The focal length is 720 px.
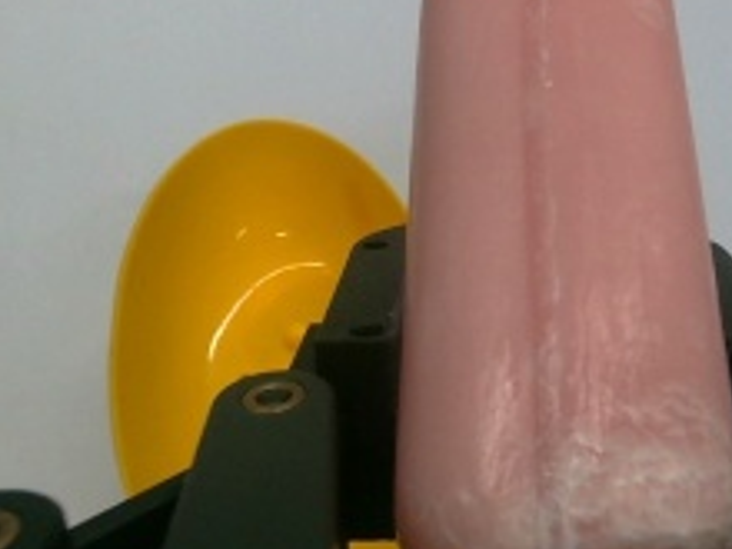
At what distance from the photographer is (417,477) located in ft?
0.240

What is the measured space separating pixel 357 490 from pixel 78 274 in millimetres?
178

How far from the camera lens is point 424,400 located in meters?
0.076

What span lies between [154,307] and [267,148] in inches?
1.82

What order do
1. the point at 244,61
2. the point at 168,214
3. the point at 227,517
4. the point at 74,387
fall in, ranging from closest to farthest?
1. the point at 227,517
2. the point at 168,214
3. the point at 74,387
4. the point at 244,61

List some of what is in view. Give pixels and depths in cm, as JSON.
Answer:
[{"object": "yellow bowl-like dish", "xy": [231, 354], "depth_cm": 18.8}]

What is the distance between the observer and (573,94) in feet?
0.272

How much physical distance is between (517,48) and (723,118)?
7.51 inches

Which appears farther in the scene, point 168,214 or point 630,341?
point 168,214

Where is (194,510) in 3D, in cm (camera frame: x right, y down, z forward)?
(-1.4, 2.0, 6.3)

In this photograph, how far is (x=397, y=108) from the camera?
0.843ft

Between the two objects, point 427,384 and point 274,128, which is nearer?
point 427,384

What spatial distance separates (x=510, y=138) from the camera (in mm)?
82

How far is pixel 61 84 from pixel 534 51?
0.762ft

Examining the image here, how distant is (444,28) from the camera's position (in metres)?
0.094

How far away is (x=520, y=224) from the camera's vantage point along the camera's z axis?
7.8 centimetres

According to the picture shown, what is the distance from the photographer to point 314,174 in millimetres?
185

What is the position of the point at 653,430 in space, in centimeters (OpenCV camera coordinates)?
(2.8, 1.5, 6.7)
